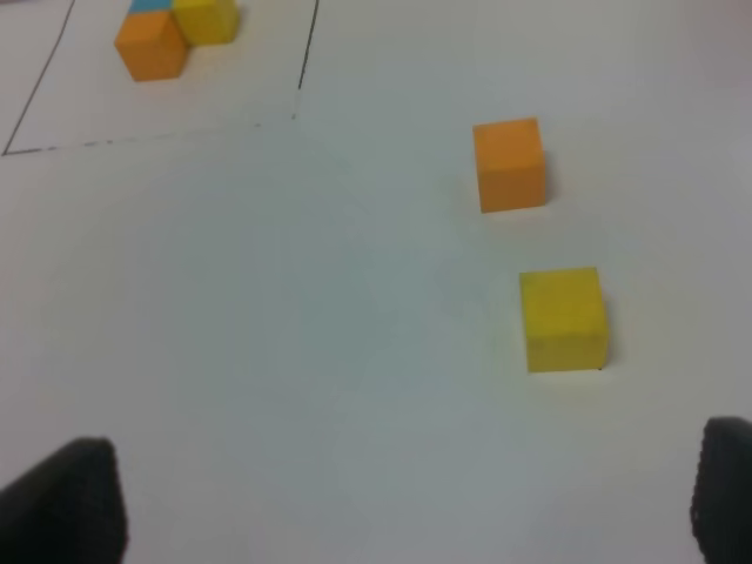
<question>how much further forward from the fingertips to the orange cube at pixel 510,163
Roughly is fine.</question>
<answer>13 inches</answer>
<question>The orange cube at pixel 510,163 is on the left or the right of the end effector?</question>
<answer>right</answer>
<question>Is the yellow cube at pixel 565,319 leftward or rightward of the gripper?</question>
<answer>right</answer>
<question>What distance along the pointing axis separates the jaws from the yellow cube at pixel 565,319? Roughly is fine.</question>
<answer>9 inches</answer>
